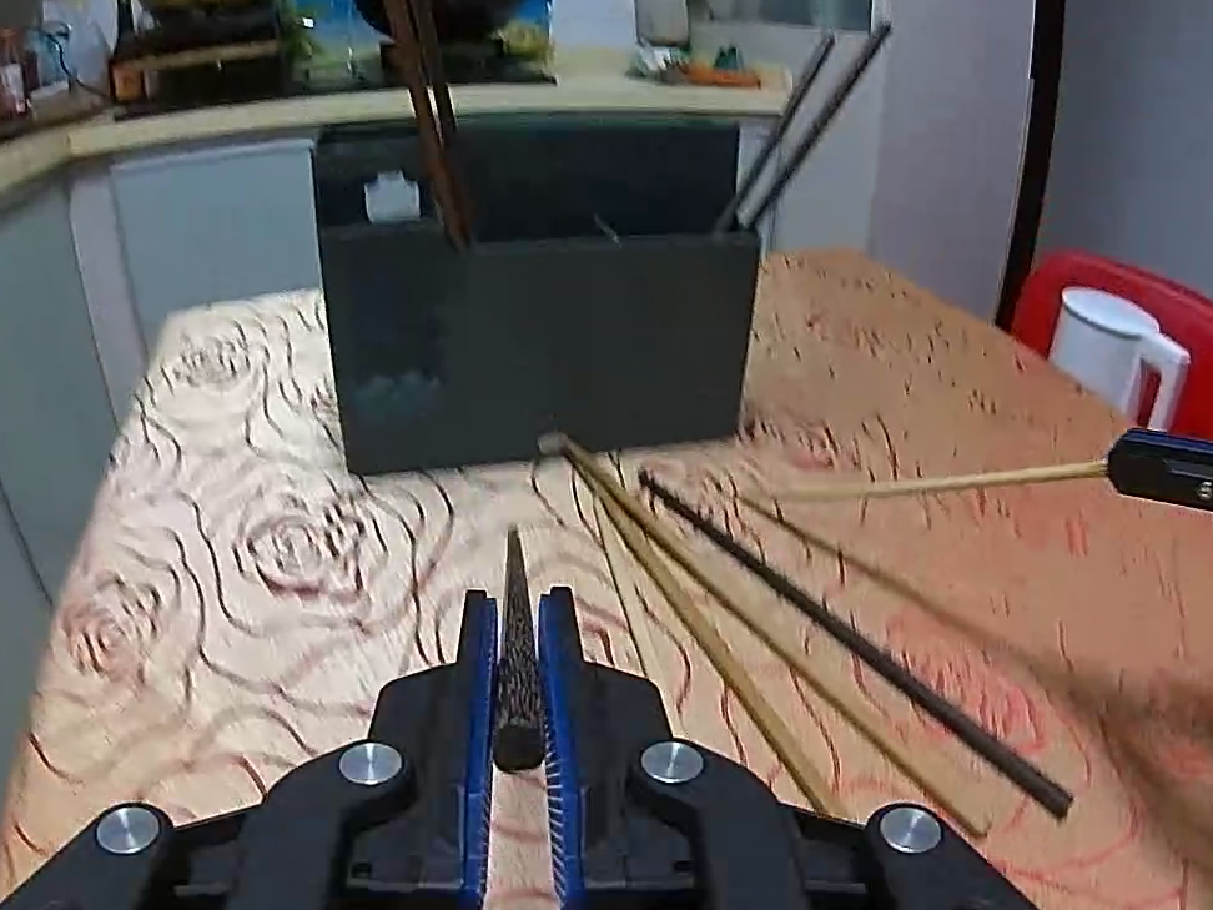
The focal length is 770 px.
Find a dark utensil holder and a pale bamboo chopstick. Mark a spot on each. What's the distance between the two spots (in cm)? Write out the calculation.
Dark utensil holder: pixel (615, 335), depth ≈ 36.3 cm
Pale bamboo chopstick: pixel (803, 667), depth ≈ 26.3 cm
Difference in the image plane ≈ 14.6 cm
Depth difference = 36.3 - 26.3 = 10.0 cm
Distance = √(difference in the image plane² + depth difference²) = √(14.6² + 10.0²) = 17.7 cm
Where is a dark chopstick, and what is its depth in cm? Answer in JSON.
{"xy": [1017, 768], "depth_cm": 20.5}
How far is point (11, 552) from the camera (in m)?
0.813
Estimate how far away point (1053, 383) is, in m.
0.465
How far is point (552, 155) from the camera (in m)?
0.355
